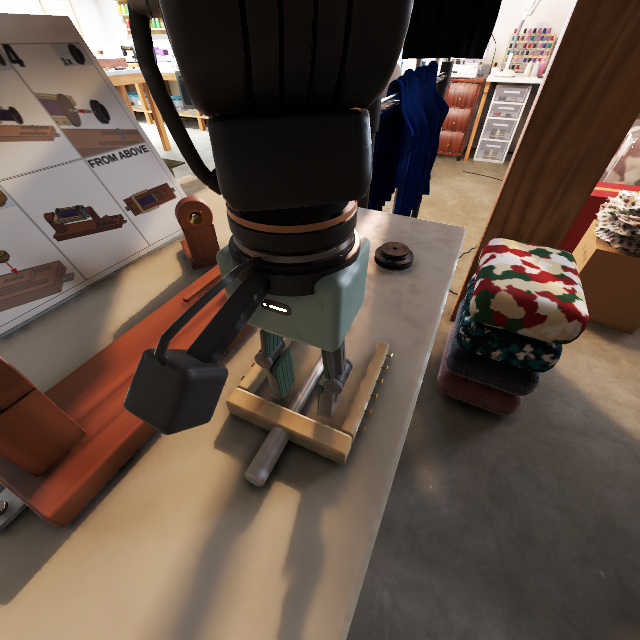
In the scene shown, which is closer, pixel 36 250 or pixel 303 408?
pixel 303 408

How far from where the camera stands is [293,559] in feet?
0.629

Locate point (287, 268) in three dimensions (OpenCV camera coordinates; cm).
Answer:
(-1.5, -2.3, 13.6)

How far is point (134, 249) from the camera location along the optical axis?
1.454ft

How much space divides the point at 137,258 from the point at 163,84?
0.409m

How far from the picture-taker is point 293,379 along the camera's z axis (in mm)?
271

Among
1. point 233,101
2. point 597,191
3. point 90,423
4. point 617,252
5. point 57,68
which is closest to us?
point 233,101

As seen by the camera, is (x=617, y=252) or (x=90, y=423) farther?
(x=617, y=252)

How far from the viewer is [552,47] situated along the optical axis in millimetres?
3141

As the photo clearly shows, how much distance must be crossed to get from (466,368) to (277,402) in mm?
985

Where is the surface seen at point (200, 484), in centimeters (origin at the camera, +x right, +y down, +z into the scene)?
(-8.9, 12.2, 22.4)

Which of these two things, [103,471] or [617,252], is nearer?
[103,471]

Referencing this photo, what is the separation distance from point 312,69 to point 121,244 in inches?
17.33

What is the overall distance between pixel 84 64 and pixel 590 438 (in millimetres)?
1691

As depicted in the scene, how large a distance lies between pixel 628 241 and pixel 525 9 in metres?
2.860

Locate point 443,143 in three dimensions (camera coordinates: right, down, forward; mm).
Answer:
(1448, -2070, 3533)

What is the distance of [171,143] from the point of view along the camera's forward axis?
14.006 feet

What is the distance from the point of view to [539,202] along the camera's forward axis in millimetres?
1090

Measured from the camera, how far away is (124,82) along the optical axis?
128.01 inches

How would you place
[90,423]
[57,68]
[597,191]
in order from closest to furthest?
[90,423] → [57,68] → [597,191]

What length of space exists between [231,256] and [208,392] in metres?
0.069

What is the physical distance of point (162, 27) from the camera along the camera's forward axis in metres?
4.767

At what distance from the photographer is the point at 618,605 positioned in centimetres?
78.5
